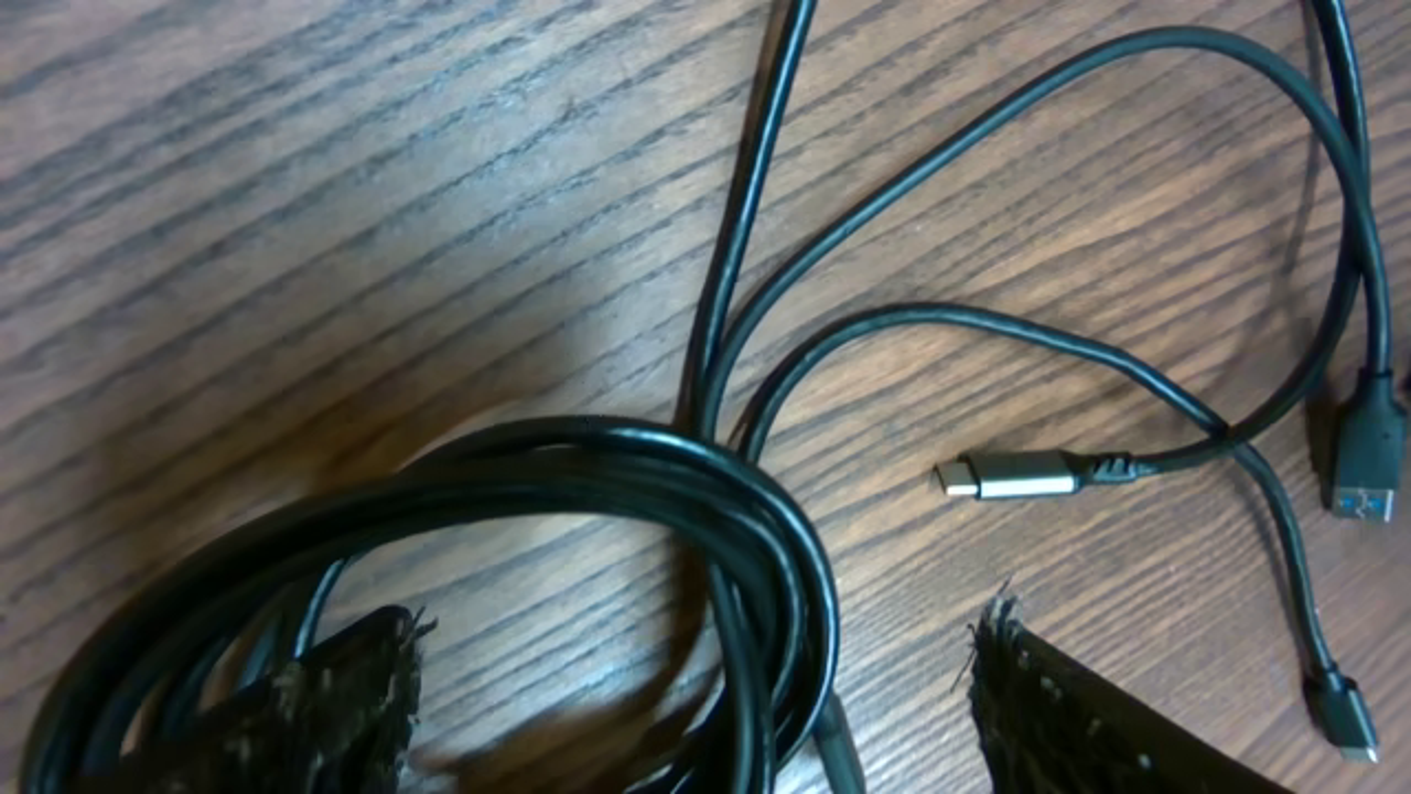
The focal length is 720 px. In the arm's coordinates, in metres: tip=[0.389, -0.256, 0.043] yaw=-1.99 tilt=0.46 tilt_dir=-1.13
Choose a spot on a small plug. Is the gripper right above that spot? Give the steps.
Small plug: at (1370, 417)
Spot straight below the gripper: (625, 541)
Offset right in the picture ≈ 0.197 m
Offset up in the picture ≈ 0.020 m
Picture right, in the arm's axes = (cos(yaw), sin(yaw)) = (cos(-1.99), sin(-1.99)) = (-0.407, -0.913)
Picture up, in the arm's axes = (-sin(yaw), cos(yaw)) = (0.913, -0.407)
Move = offset right × picture right + offset up × picture up = 0.197 × (-0.407, -0.913) + 0.020 × (0.913, -0.407) = (-0.062, -0.188) m
Target = tip + move = (0.389, -0.256) + (-0.062, -0.188) = (0.327, -0.444) m
Distance to move = √((-0.062)² + (-0.188)²) = 0.198 m
Lined up (within 0.02 m)? 0.198 ≥ 0.02, so no
